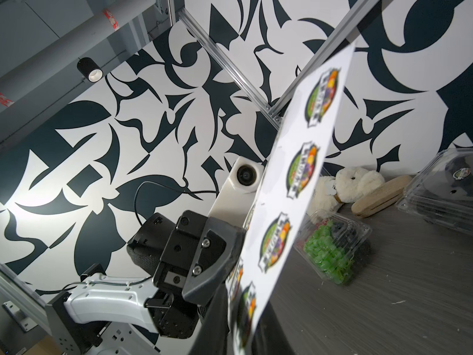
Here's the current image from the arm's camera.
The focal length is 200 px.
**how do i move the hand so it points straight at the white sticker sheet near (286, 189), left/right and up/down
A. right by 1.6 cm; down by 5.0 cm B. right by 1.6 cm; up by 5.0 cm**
B

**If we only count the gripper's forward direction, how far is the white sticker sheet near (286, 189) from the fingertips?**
0.5 cm

